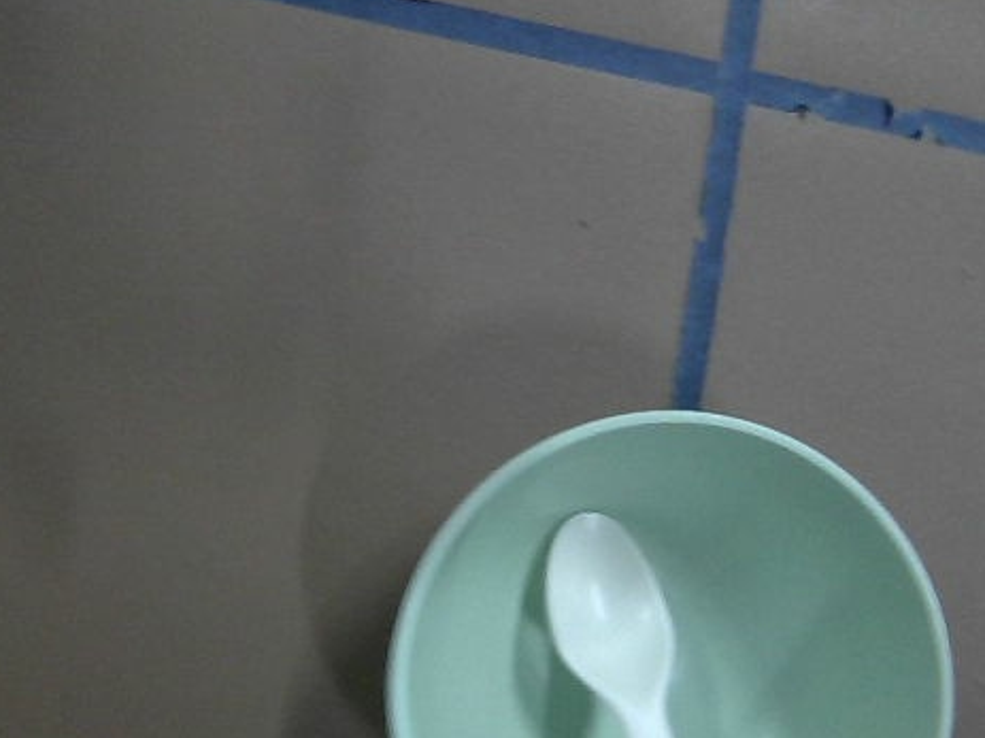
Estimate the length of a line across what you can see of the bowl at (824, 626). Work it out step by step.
Actual span ≈ 13.7 cm
Opposite edges: (388, 686), (952, 686)
Apparent span = 952 - 388 = 564 px
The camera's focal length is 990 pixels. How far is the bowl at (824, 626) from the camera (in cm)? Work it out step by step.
Depth = focal length * actual span / apparent span = 990 * 13.7 / 564 = 24.0 cm
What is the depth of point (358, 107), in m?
0.278
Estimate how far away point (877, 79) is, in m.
0.294
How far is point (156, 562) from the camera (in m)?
0.273
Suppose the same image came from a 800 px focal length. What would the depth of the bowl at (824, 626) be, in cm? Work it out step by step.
Depth = focal length * actual span / apparent span = 800 * 13.7 / 564 = 19.4 cm
